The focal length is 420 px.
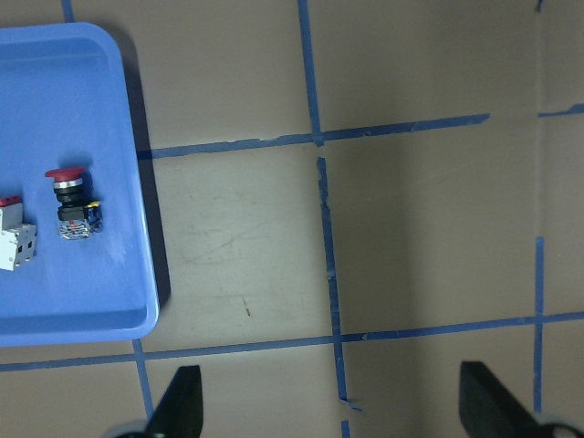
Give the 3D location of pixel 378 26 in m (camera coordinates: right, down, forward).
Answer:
(0.085, -0.197, 0.430)

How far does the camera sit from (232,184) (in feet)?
1.526

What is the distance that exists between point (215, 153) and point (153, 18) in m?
0.147

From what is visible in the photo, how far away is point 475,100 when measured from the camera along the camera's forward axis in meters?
0.446

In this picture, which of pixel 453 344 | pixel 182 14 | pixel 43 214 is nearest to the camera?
pixel 182 14

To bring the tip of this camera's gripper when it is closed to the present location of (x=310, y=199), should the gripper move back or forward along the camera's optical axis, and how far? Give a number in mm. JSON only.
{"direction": "forward", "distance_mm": 309}

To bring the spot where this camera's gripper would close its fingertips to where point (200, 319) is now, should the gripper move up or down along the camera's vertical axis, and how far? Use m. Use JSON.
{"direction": "down", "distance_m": 0.060}

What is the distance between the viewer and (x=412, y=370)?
0.515 metres

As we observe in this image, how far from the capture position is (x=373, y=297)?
49.4 cm

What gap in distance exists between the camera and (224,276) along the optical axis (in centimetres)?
48.8

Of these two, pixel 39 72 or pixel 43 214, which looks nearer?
pixel 39 72

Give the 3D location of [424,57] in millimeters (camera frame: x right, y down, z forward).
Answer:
(135, -169, 437)

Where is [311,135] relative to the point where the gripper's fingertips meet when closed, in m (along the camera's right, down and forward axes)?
(0.006, -0.149, 0.294)

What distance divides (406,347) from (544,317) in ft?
0.545

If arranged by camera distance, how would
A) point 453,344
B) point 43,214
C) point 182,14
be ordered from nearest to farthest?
point 182,14
point 43,214
point 453,344

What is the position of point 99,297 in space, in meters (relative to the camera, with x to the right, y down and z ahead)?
(-0.226, 0.089, 0.492)

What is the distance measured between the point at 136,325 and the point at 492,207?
1.369ft

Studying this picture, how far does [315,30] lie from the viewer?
431 millimetres

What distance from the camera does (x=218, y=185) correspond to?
465mm

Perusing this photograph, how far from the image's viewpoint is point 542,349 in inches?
20.08

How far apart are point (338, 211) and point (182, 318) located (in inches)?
8.78

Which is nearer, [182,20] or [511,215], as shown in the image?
[182,20]

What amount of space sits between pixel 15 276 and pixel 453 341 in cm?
51.9

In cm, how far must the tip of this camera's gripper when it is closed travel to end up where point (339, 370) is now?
37.9

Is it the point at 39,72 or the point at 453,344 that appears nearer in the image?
the point at 39,72

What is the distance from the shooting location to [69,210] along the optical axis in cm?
44.1

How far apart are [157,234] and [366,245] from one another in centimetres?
23.7
